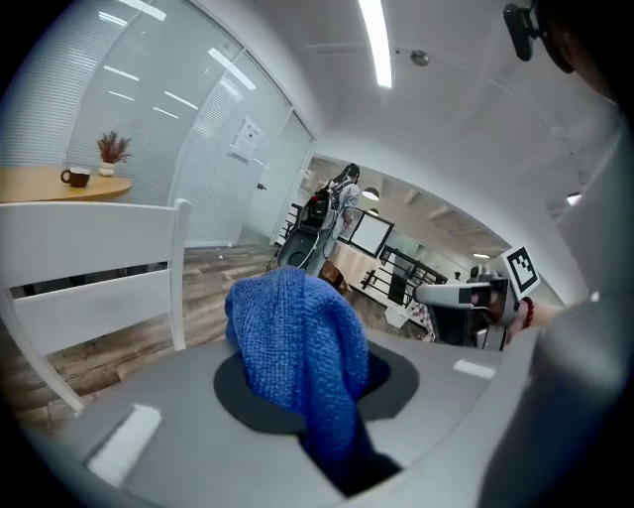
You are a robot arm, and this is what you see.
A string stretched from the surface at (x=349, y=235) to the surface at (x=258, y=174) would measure 1.6 meters.
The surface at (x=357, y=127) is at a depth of 2.4 meters.
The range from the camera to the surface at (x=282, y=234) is 3.3 meters.
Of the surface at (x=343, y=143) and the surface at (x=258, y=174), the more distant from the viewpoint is the surface at (x=343, y=143).
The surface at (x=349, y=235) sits 1.9 meters from the camera.
